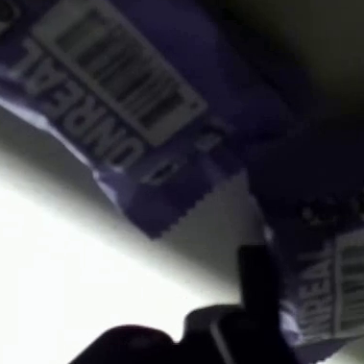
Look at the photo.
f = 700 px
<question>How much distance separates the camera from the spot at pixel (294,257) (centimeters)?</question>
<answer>13.8 centimeters</answer>
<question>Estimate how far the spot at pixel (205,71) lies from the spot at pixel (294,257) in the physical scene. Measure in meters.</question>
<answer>0.040 meters</answer>
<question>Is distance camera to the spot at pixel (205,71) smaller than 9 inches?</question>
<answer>yes</answer>
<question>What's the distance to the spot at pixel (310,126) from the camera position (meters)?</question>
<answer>0.145 meters</answer>
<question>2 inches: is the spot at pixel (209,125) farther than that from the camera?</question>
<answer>yes</answer>
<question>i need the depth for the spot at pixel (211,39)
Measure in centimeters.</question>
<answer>12.5 centimeters</answer>
